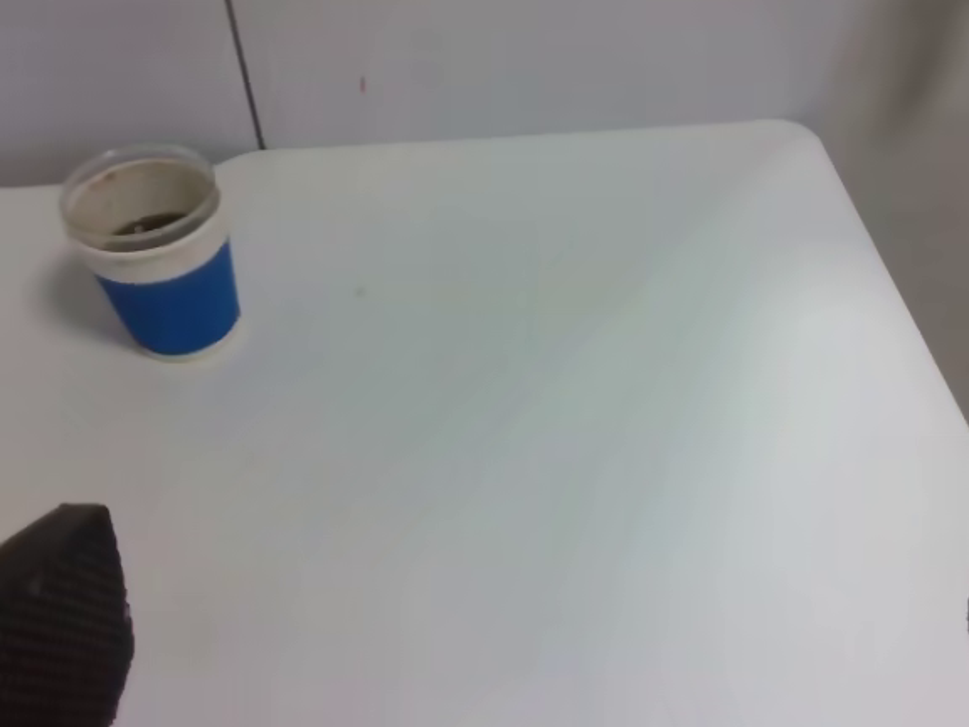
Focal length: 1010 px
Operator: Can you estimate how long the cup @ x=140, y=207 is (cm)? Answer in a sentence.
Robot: In real life, the cup @ x=140, y=207 is about 11.2 cm long.
